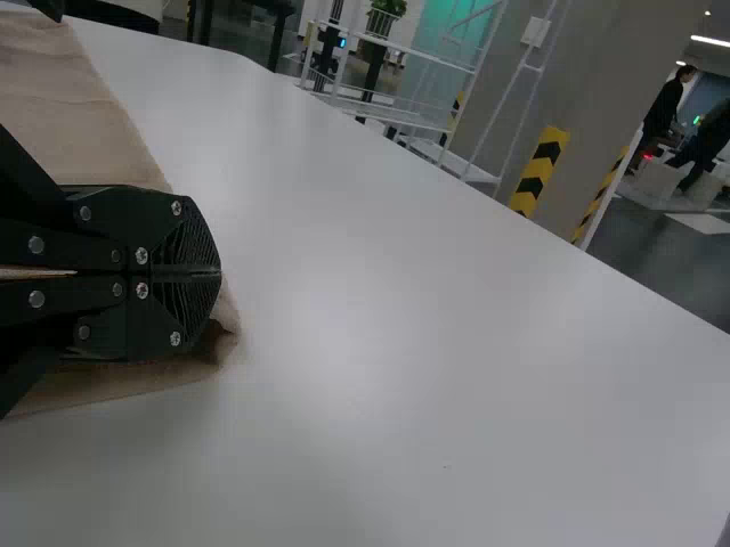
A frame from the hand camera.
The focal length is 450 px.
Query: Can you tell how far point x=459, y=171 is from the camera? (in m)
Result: 2.243
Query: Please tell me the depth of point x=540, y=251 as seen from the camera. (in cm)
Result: 50.9
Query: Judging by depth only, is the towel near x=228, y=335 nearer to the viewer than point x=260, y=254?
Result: yes
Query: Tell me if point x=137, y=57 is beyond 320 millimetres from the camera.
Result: yes
